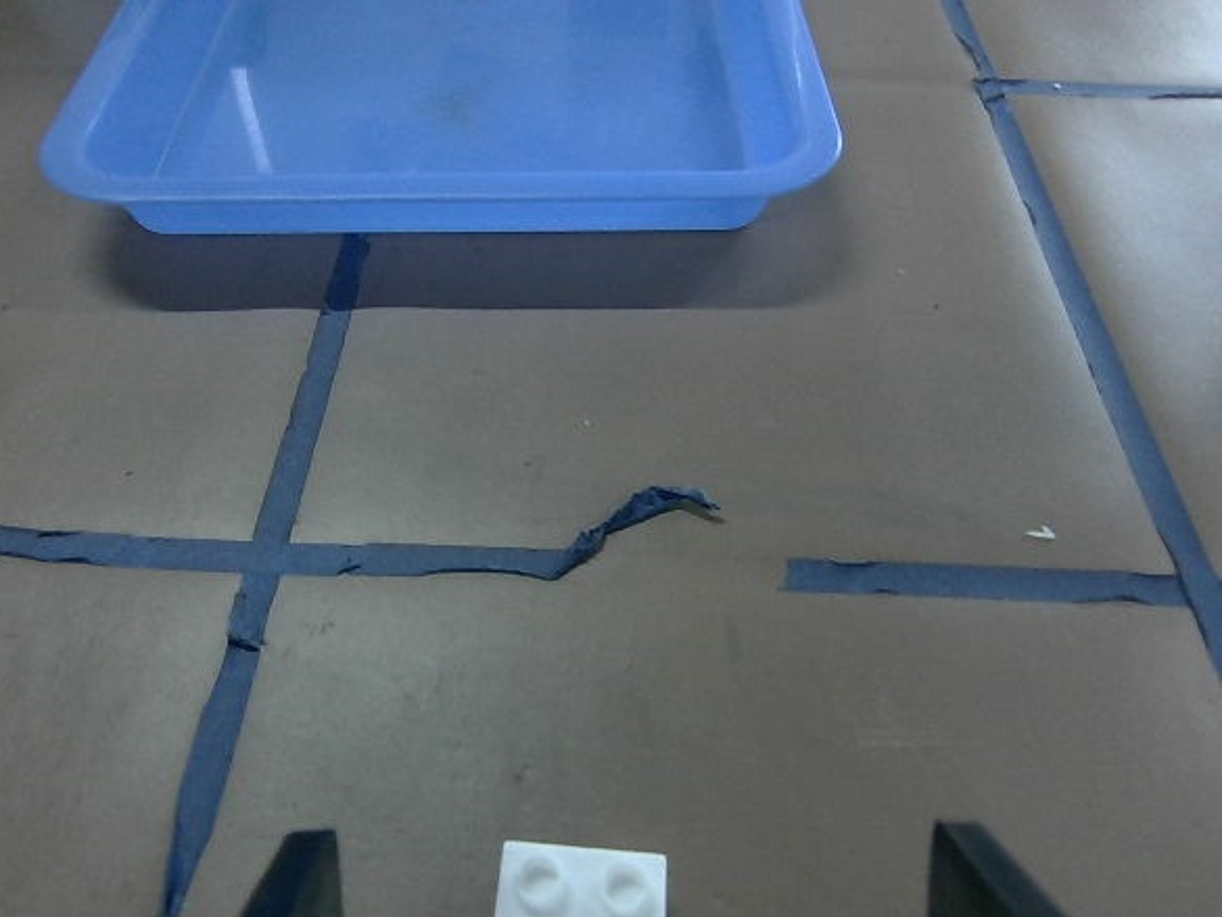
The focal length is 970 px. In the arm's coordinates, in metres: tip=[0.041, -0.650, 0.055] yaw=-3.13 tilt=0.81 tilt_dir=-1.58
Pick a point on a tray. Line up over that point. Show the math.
Tray: at (216, 115)
Spot straight below the gripper: (621, 899)
Gap right in the image ≈ -0.144 m
Gap up in the image ≈ 0.308 m
Image right, in the arm's axes = (cos(yaw), sin(yaw)) = (cos(-3.13), sin(-3.13)) = (-1.000, -0.012)
Image up, in the arm's axes = (-sin(yaw), cos(yaw)) = (0.012, -1.000)
Move = gap right * image right + gap up * image up = -0.144 * (-1.000, -0.012) + 0.308 * (0.012, -1.000) = (0.148, -0.306) m
Target = tip + move = (0.041, -0.650) + (0.148, -0.306) = (0.189, -0.956) m
Distance to move = sqrt(0.148^2 + (-0.306)^2) = 0.340 m
Lined up before the move (within 0.02 m)? 0.340 >= 0.02, so no
